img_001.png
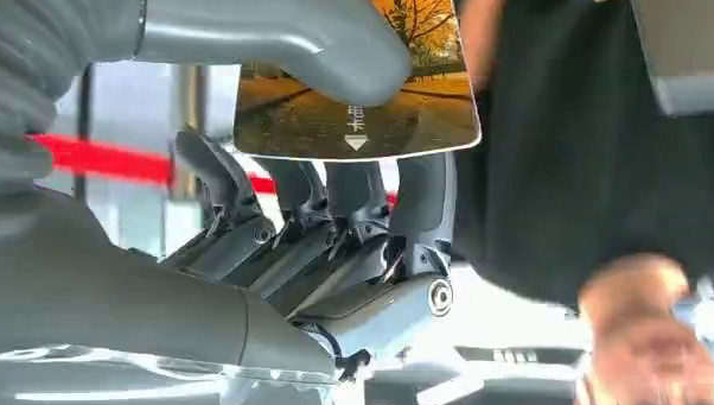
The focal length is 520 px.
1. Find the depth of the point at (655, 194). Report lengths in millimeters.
~585 millimeters
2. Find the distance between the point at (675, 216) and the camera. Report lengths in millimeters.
~583 millimeters
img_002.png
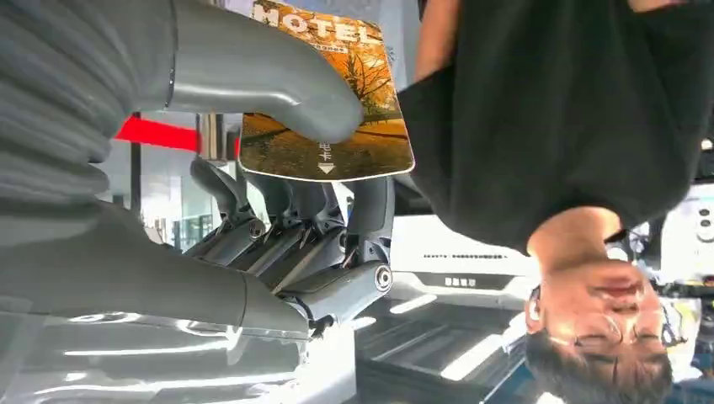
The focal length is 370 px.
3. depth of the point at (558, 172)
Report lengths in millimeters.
~525 millimeters
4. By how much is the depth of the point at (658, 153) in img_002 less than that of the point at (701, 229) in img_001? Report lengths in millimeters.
80 millimeters
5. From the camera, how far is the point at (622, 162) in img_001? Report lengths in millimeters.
~593 millimeters
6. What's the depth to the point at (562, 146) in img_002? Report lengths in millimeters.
~518 millimeters
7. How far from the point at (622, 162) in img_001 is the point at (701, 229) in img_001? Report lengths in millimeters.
~125 millimeters
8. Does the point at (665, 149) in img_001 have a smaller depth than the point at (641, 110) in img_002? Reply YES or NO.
NO
